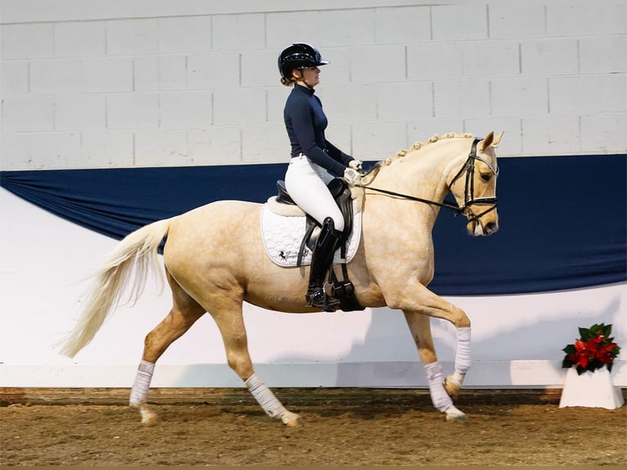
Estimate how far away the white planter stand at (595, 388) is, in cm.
997.7
